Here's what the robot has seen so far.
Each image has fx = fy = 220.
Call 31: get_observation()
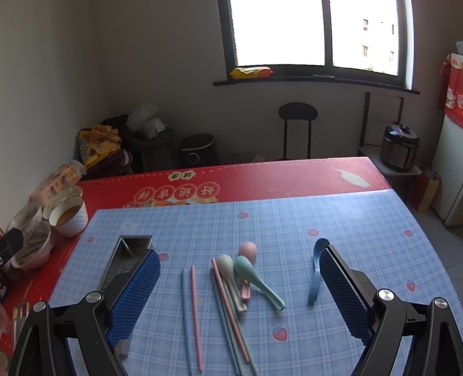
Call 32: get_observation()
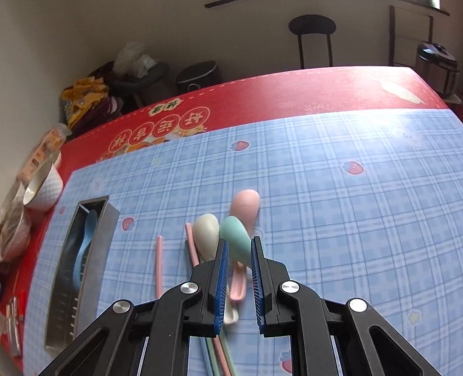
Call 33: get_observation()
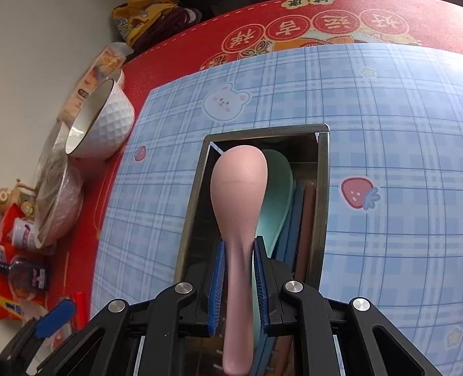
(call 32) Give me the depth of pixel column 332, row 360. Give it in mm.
Around 41 millimeters.
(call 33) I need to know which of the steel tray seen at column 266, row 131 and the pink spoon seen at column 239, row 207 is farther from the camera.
I think the steel tray.
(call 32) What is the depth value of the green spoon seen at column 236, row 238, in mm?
Roughly 230 millimeters.
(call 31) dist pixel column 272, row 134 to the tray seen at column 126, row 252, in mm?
Around 1202 millimeters, point to point.
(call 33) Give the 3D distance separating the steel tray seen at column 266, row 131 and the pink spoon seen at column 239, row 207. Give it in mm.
Roughly 60 millimeters in a straight line.
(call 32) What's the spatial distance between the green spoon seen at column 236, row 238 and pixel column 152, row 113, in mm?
About 460 millimeters.
